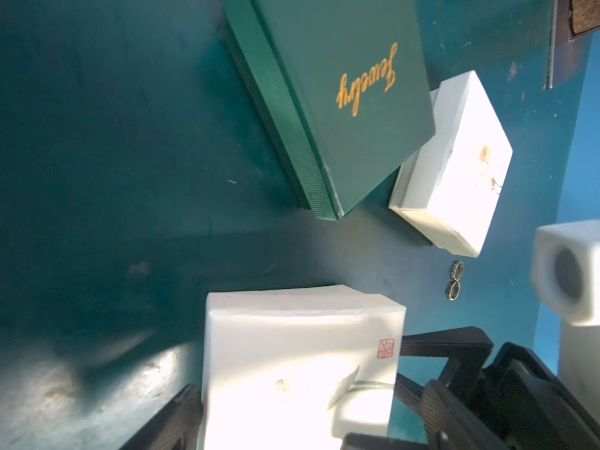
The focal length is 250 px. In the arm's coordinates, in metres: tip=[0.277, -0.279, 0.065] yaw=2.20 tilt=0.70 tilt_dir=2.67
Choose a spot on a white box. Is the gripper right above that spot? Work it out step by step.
White box: pixel (451, 164)
Going straight down, the gripper lands at: (304, 373)
Offset right in the image ≈ 0.111 m
Offset up in the image ≈ 0.081 m
Image right, in the arm's axes = (cos(yaw), sin(yaw)) = (cos(2.20), sin(2.20)) = (-0.589, 0.808)
Image up, in the arm's axes = (-sin(yaw), cos(yaw)) = (-0.808, -0.589)
Move = offset right * image right + offset up * image up = 0.111 * (-0.589, 0.808) + 0.081 * (-0.808, -0.589) = (-0.131, 0.042) m
Target = tip + move = (0.277, -0.279) + (-0.131, 0.042) = (0.146, -0.237) m
Distance to move = sqrt((-0.131)^2 + 0.042^2) = 0.138 m
Lined up (within 0.02 m)? 0.138 >= 0.02, so no
